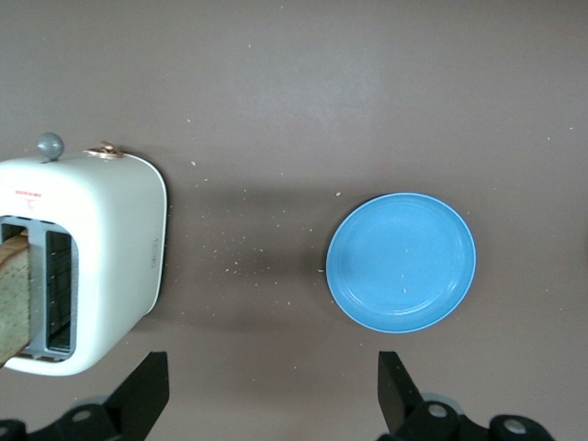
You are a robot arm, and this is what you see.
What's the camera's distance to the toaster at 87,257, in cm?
33.3 centimetres
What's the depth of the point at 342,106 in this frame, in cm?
44.9 centimetres
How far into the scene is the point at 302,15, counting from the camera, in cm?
42.5 centimetres
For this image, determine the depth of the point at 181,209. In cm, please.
48.6 centimetres
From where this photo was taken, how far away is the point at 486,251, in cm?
49.1 centimetres
